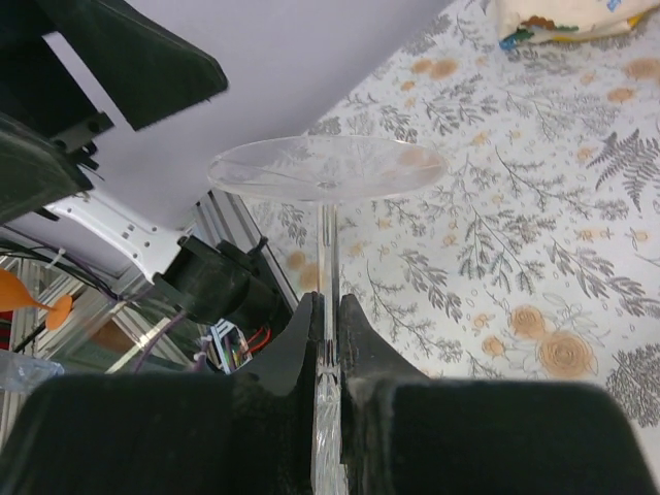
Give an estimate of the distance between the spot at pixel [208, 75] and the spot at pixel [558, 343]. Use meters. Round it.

0.34

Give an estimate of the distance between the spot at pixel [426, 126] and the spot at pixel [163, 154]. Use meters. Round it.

0.41

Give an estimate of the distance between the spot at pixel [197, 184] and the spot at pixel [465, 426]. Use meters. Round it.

0.73

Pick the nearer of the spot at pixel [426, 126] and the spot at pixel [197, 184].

spot at pixel [426, 126]

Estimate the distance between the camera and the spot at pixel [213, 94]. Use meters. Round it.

0.16

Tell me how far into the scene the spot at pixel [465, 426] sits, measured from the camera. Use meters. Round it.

0.03

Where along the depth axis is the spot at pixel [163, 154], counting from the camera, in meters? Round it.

0.65

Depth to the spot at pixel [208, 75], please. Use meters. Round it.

0.15

